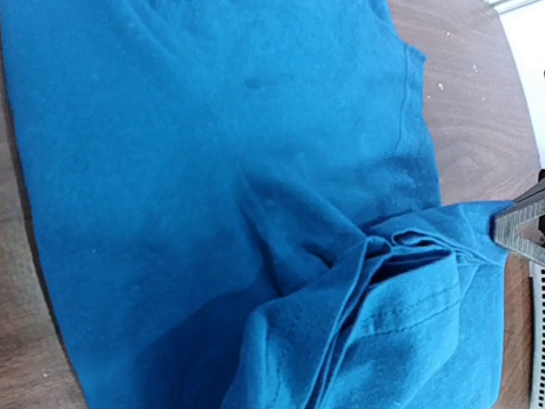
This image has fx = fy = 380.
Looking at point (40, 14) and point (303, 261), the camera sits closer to point (40, 14).
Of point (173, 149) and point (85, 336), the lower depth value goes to point (85, 336).
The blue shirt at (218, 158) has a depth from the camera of 15.3 centimeters.
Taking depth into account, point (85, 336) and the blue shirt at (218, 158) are 8.5 centimeters apart.
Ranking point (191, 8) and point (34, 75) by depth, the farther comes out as point (191, 8).
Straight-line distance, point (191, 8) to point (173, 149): 6.9 centimeters.
